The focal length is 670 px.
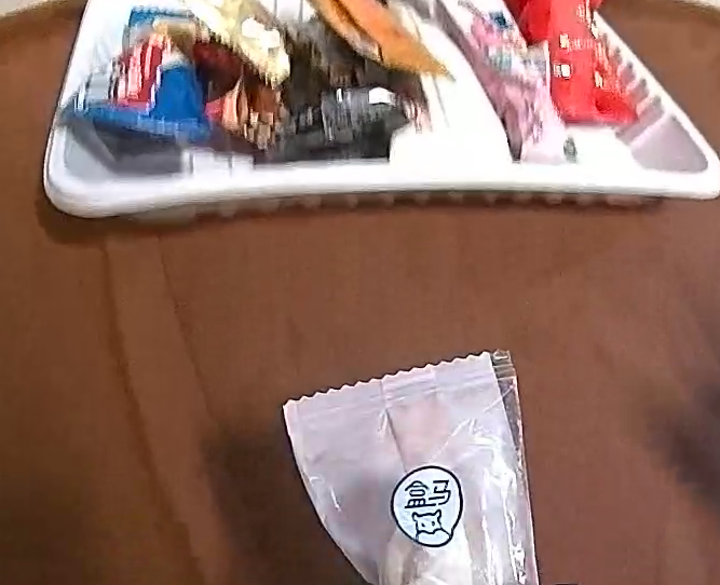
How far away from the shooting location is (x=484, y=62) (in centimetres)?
27.3

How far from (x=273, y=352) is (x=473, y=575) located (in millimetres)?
115

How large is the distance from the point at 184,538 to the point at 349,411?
0.071m

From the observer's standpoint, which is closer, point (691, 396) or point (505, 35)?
point (691, 396)

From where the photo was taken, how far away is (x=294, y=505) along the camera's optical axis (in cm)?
17.8

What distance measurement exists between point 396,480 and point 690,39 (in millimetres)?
442

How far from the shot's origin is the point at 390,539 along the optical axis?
0.113 meters

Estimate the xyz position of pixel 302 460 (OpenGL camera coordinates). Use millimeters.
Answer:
(-12, -34, -132)

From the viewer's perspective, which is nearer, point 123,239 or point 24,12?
point 123,239

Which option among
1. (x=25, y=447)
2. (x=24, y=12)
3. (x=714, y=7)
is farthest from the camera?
(x=714, y=7)

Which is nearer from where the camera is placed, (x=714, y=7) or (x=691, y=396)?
(x=691, y=396)

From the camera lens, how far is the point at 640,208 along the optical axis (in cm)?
28.5

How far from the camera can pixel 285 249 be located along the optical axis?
0.237 metres

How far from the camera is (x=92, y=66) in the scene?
256 mm

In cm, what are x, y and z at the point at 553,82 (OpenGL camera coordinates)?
(8.6, 10.3, -29.7)

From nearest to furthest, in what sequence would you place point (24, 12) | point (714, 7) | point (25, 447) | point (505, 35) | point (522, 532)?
point (522, 532) → point (25, 447) → point (505, 35) → point (24, 12) → point (714, 7)

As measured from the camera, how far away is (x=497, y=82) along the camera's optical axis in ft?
0.893

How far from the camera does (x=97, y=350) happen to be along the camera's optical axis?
0.662 feet

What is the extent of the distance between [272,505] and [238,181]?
10.4 cm

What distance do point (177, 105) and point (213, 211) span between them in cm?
4.3

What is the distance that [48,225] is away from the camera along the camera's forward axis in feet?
0.763

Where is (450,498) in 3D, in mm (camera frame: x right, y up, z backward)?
(16, -37, -117)

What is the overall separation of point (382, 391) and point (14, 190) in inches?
7.48
